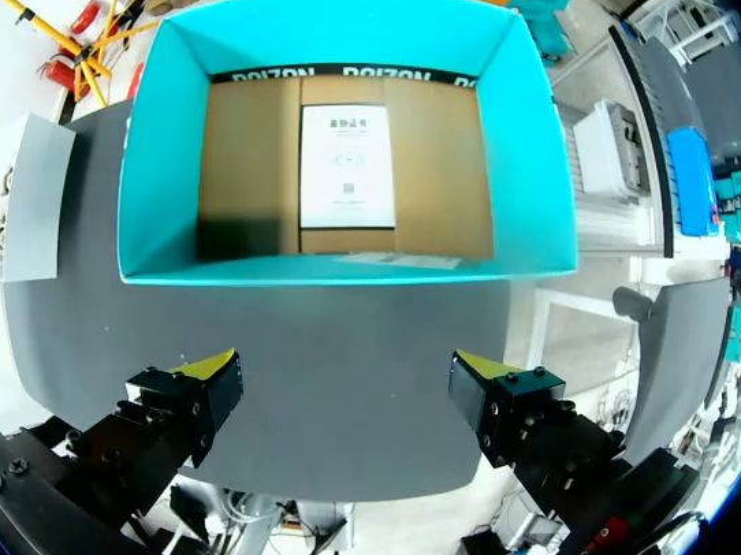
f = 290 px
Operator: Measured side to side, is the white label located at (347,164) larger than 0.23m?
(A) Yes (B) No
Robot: (B) No
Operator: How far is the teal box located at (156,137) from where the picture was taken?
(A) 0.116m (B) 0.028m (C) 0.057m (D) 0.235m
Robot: (D) 0.235m
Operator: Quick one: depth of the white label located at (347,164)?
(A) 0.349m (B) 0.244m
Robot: (A) 0.349m
